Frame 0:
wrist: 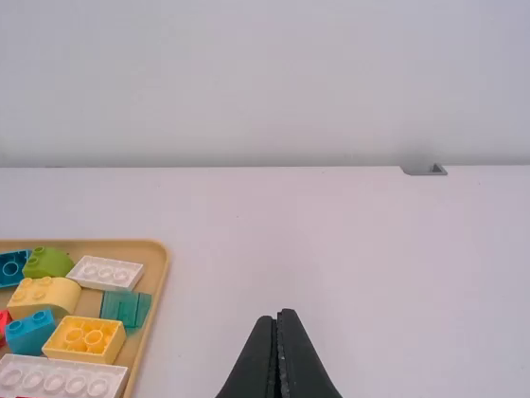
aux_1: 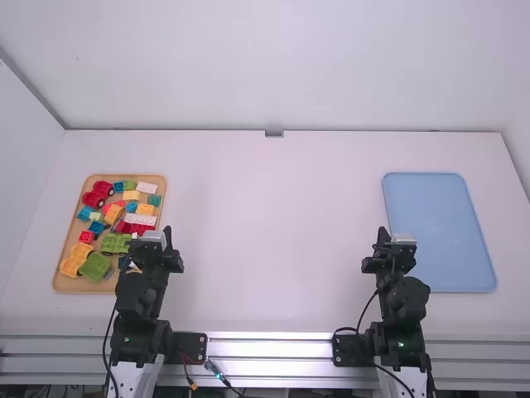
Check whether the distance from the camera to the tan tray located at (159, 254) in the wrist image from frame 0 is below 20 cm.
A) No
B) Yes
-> A)
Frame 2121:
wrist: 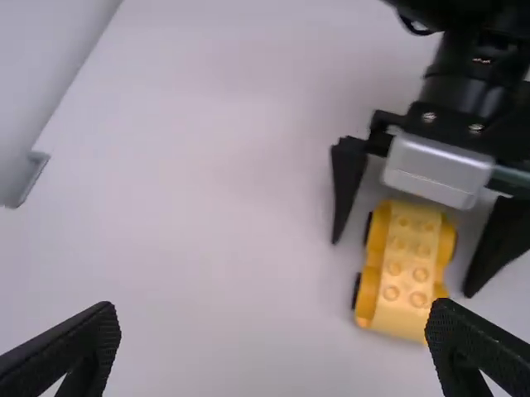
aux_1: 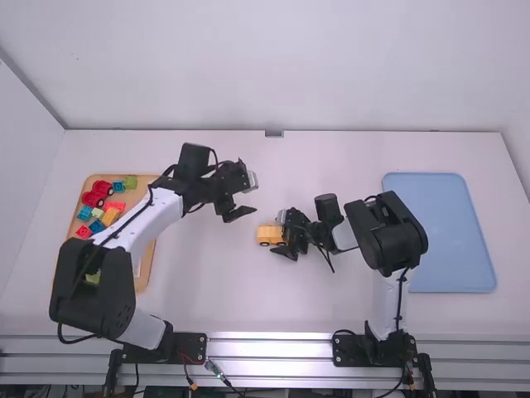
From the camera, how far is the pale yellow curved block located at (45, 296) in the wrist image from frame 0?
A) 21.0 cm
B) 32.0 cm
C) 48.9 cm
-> B)
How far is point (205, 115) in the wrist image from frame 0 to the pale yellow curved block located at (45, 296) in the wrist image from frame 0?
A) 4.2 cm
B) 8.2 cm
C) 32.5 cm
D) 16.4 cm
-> C)
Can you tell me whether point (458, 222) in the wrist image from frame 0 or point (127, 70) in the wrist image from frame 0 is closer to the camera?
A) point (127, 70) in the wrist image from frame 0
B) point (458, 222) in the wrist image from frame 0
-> B)
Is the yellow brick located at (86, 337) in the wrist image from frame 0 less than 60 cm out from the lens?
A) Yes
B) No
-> A)
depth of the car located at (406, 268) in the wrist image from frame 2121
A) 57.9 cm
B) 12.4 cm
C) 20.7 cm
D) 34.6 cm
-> C)
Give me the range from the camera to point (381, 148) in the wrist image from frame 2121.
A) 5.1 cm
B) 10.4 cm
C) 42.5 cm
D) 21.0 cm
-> D)
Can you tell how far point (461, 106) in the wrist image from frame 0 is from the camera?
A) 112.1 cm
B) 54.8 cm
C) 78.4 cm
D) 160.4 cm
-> B)
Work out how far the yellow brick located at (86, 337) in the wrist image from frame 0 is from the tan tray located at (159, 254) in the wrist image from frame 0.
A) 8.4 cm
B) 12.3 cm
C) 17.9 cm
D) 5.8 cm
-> B)
